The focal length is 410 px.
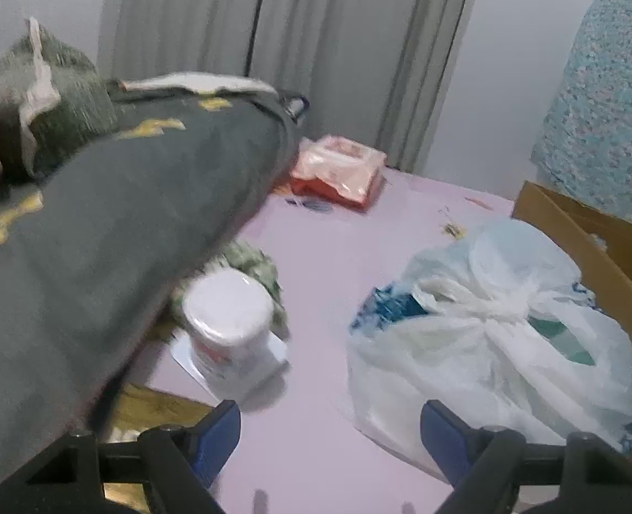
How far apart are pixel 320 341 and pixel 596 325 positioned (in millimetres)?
203

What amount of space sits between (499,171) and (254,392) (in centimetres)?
221.5

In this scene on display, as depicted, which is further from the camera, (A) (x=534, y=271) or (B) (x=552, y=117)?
(B) (x=552, y=117)

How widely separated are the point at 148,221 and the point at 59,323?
0.117 metres

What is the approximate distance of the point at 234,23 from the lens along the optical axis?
7.220 ft

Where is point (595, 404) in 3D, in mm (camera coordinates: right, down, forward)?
(159, 78, 183)

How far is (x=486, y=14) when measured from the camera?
5.750 ft

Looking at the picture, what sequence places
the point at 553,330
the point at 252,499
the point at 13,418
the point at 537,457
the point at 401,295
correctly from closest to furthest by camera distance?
1. the point at 537,457
2. the point at 13,418
3. the point at 252,499
4. the point at 553,330
5. the point at 401,295

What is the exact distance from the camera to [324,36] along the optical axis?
218.3cm

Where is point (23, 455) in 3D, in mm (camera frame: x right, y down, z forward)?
(-135, 84, 135)

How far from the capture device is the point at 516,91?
6.200ft

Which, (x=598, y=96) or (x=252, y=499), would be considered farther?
(x=598, y=96)

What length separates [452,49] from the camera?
198.8 centimetres

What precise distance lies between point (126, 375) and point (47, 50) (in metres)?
0.663

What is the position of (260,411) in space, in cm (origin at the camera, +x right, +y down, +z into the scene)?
(-3.5, 9.6, 24.4)

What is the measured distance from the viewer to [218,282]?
231 mm

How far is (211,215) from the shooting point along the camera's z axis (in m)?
0.359

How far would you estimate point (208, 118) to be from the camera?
0.474m

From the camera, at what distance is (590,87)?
1488 mm

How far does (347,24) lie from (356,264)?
2178mm

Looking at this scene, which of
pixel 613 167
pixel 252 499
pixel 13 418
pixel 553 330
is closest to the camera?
pixel 13 418

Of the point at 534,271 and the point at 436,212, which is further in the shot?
the point at 436,212

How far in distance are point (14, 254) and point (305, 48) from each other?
2.366m
